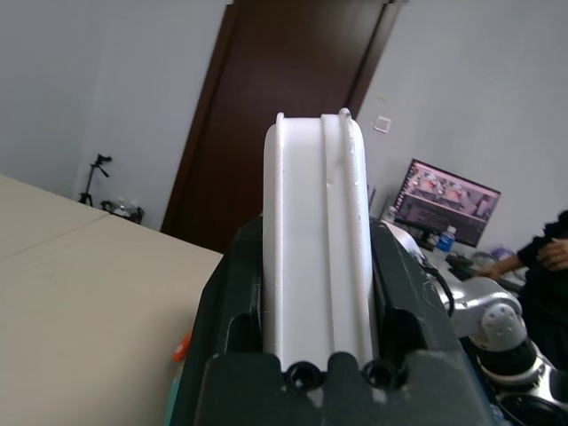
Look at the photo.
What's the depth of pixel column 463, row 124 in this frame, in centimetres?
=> 214.3
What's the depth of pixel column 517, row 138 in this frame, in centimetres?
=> 215.8
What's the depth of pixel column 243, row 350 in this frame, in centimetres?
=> 7.8
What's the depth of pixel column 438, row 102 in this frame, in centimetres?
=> 211.8
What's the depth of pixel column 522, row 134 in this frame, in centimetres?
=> 215.4
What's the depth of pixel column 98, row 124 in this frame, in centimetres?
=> 215.5
